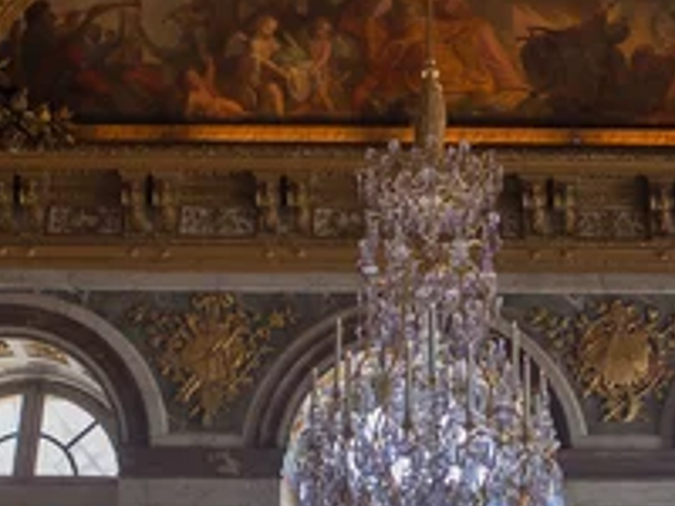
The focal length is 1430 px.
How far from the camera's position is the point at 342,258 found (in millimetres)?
10782

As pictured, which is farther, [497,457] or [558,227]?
[558,227]

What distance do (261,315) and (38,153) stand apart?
207cm

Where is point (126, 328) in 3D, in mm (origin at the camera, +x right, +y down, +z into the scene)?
(-1546, 558, 10712)

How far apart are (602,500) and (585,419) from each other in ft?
1.97

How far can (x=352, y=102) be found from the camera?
440 inches

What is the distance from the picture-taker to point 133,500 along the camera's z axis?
10.2 m

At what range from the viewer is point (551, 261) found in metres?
10.7

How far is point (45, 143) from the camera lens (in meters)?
10.9

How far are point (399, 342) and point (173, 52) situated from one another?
493 cm

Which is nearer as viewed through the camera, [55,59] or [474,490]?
[474,490]

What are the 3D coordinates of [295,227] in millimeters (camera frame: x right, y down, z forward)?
(-312, -193, 10879)

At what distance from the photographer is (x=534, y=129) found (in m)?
11.1

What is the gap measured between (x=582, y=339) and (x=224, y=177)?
2.96 meters

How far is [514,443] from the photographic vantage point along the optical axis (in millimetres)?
6544

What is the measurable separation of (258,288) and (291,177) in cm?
87

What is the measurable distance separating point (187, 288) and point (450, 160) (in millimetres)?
3720

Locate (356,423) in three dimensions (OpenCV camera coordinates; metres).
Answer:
(0.09, 0.79, 6.65)

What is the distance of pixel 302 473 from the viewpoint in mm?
6785

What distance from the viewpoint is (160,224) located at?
10938 mm
